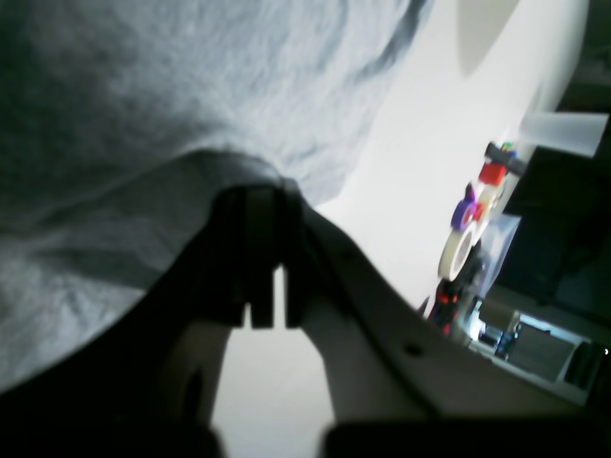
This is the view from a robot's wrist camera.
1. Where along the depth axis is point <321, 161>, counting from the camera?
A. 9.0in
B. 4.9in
A.
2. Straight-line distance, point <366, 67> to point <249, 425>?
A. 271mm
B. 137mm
A.
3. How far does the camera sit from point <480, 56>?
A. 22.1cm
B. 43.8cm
B.
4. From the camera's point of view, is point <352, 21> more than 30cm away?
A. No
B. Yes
A.
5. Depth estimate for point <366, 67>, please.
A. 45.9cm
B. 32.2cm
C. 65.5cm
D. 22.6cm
D.
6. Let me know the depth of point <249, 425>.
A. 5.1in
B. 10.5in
B.
